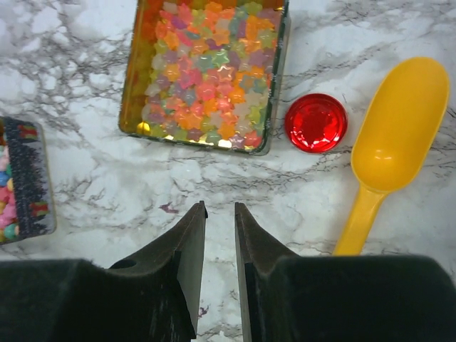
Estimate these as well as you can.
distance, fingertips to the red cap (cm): 20.1
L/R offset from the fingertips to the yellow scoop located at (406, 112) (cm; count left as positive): -15.9
